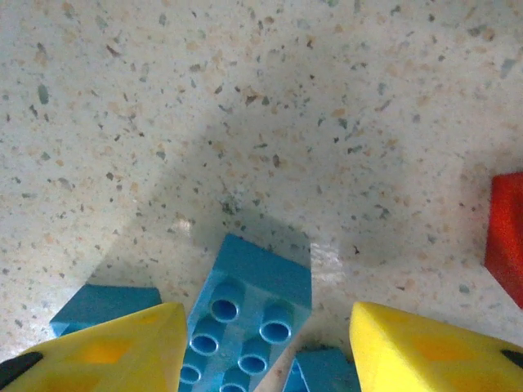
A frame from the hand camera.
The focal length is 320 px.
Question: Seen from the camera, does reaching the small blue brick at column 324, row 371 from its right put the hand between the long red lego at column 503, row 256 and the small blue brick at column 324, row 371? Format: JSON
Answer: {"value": "yes"}

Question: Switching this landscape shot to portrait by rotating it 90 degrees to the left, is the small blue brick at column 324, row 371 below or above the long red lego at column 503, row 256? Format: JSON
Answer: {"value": "below"}

